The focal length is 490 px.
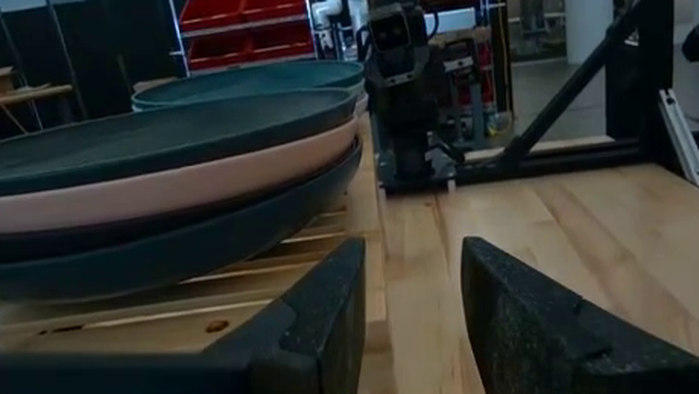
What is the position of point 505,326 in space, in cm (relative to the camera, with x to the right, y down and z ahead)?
(2.6, 2.1, 8.1)

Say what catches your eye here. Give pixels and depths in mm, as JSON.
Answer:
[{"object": "shelf", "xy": [243, 6], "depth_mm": 4397}]

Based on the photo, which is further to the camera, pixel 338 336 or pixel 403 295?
pixel 403 295

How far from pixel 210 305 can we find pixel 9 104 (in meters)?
4.18

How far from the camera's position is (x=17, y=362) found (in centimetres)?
3.7

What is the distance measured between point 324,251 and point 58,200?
98 mm

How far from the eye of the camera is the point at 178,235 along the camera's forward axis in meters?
0.17

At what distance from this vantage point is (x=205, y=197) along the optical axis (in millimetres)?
165

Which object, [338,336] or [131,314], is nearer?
[338,336]

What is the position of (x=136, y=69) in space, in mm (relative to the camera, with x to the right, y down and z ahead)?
(-1889, -1134, 4410)

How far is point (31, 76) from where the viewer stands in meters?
4.31

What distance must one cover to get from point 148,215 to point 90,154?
0.459 feet

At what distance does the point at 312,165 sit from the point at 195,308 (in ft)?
0.22

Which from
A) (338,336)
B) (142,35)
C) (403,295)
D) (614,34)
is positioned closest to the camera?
(338,336)

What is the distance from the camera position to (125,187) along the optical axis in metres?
0.16

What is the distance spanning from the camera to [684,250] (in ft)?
1.56

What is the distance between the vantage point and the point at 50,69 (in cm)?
433.3

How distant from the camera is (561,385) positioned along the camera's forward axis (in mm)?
63
